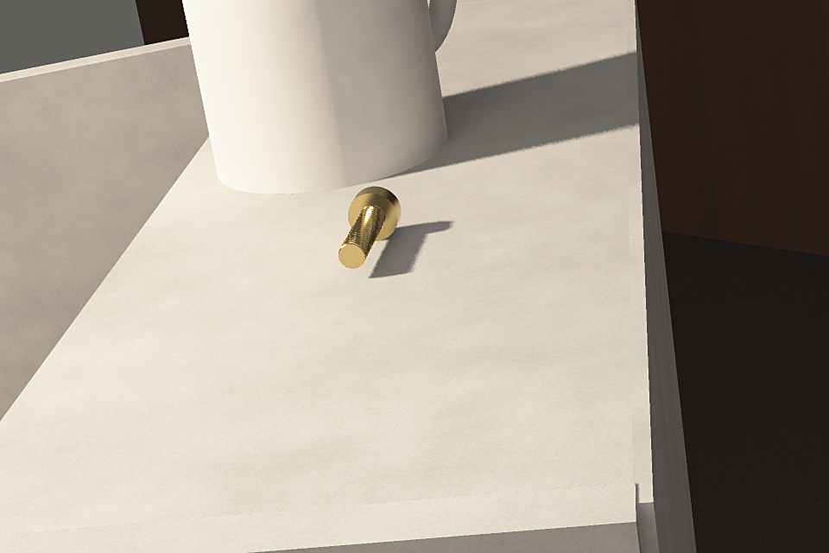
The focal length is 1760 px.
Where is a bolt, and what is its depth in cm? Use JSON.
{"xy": [369, 224], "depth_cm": 51.1}
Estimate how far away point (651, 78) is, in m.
4.562
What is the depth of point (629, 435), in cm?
38.4
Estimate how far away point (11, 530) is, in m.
0.386
